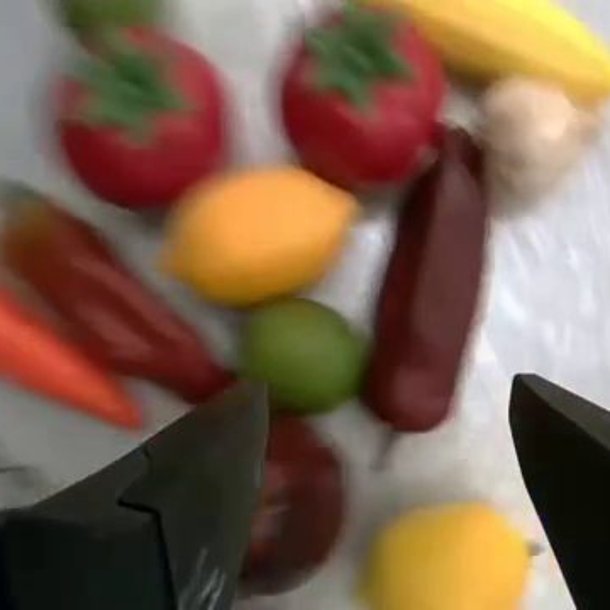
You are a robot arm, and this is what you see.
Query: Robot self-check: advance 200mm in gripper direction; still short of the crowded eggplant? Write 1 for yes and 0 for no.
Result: 0
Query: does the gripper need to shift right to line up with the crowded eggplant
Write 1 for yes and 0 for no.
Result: 1
